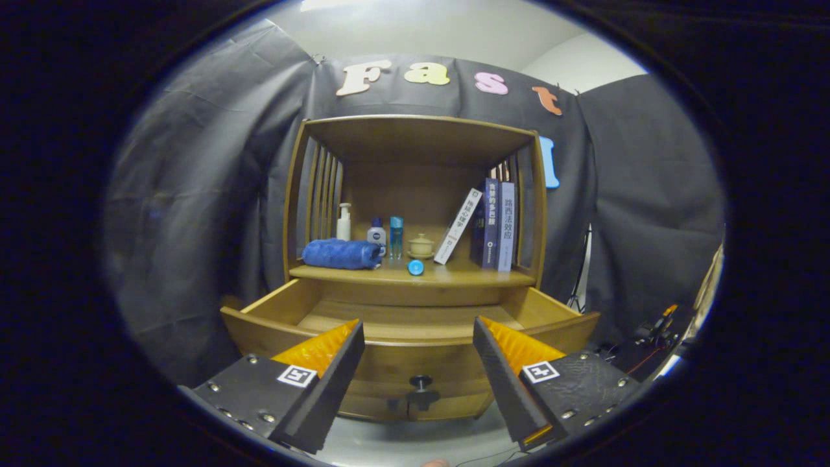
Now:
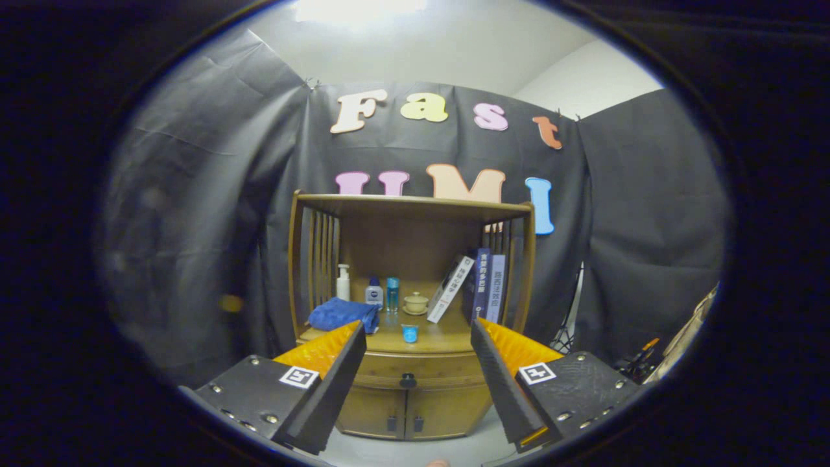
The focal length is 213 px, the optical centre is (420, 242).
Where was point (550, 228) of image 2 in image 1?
[556, 183]
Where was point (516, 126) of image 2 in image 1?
[516, 92]
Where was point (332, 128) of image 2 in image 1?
[337, 92]
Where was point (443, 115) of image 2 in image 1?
[445, 80]
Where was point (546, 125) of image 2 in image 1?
[545, 94]
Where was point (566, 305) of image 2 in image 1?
[576, 269]
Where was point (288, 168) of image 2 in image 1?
[293, 126]
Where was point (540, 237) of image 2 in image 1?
[547, 189]
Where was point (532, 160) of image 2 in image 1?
[533, 121]
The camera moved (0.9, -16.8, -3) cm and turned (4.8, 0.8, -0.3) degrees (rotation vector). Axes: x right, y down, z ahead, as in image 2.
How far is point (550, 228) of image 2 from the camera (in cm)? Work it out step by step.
Match in image 1: (556, 183)
Lens distortion: too large to triangulate
Depth ≈ 88.3 cm
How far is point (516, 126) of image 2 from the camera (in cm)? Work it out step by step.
Match in image 1: (516, 92)
Lens distortion: too large to triangulate
Depth ≈ 96.3 cm
